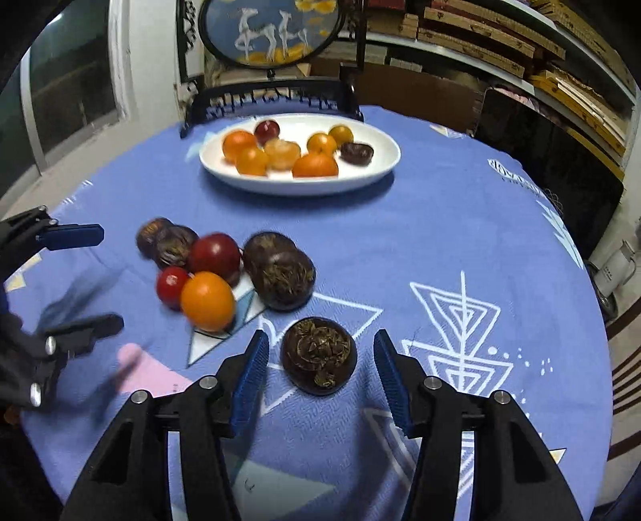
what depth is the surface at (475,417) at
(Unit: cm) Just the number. 6.1
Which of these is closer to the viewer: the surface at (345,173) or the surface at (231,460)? surface at (231,460)
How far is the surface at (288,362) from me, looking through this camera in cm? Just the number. 12.6
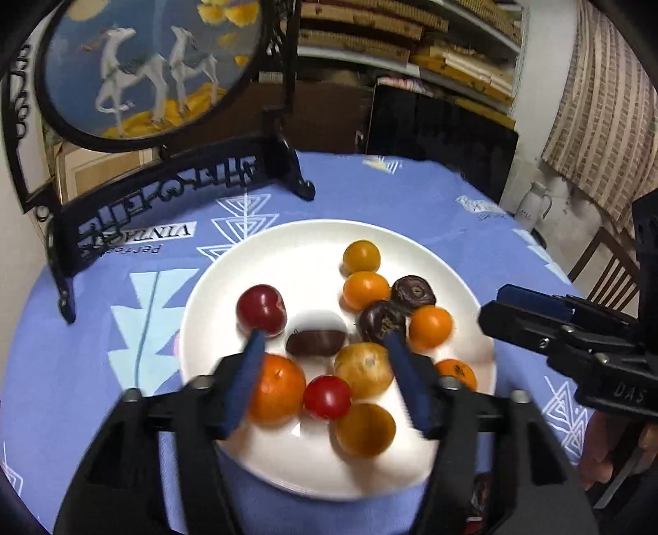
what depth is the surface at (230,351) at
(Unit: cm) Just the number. 17.9
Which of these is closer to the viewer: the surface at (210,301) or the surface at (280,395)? surface at (280,395)
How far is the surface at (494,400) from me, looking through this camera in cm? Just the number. 6.5
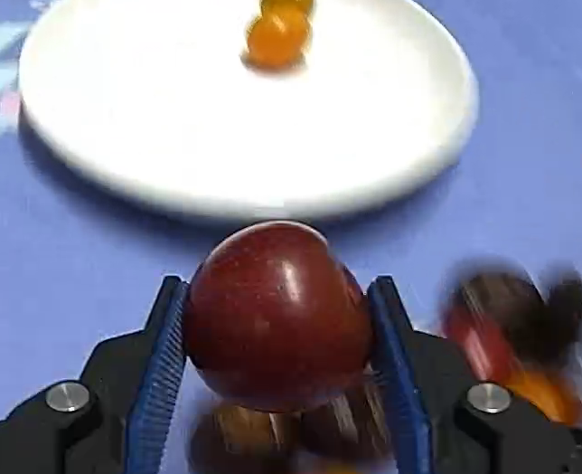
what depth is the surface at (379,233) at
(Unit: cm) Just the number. 26.5
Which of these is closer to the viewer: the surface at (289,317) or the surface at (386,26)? surface at (289,317)
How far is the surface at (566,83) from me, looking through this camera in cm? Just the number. 37.5
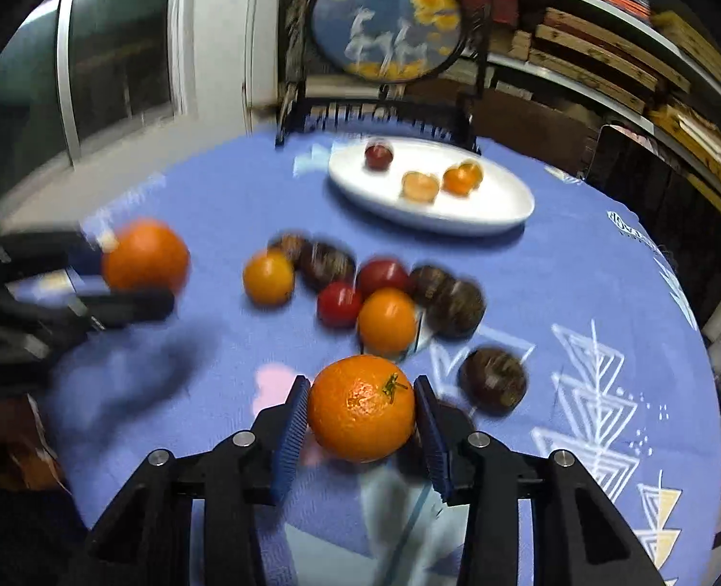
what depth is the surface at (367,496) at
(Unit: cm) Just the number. 12.1
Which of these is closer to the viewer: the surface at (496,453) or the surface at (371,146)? surface at (496,453)
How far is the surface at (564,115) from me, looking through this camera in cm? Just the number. 82.6
